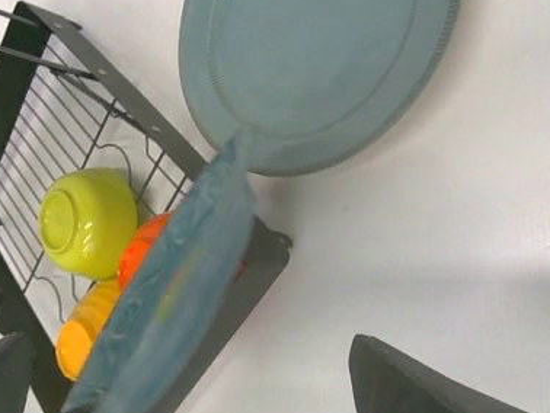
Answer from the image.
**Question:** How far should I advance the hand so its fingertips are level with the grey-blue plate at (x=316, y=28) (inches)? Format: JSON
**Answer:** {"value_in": 12.0}

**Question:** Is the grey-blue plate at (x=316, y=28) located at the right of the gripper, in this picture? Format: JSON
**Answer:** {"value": true}

